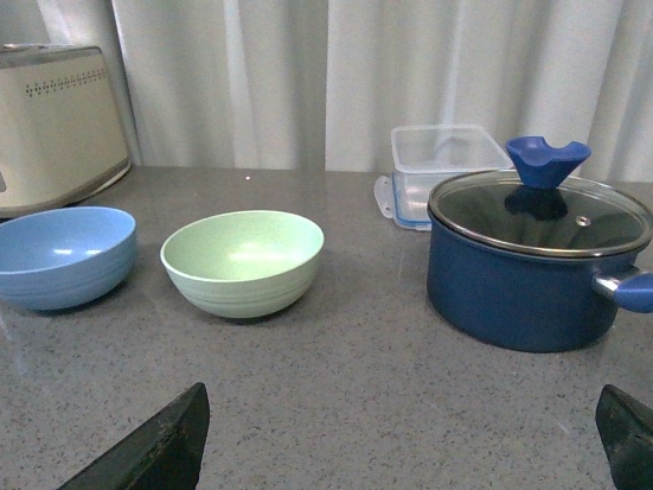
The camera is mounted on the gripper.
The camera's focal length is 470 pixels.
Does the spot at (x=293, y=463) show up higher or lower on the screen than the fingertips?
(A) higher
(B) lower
(B) lower
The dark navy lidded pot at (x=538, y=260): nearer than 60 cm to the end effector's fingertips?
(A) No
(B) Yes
(B) Yes
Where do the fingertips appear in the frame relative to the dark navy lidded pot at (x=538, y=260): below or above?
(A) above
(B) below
(B) below
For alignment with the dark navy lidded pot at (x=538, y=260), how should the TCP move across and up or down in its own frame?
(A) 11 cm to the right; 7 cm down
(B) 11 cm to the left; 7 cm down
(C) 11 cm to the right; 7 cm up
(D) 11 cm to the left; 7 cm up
(A) 11 cm to the right; 7 cm down
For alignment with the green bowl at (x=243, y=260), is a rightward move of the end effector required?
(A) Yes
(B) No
(B) No
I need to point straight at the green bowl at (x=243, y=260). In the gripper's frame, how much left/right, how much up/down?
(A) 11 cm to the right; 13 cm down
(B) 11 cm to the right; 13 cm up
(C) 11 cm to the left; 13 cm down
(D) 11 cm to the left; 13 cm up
(C) 11 cm to the left; 13 cm down
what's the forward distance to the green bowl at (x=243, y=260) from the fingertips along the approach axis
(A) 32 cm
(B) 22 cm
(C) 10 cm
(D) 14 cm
(A) 32 cm
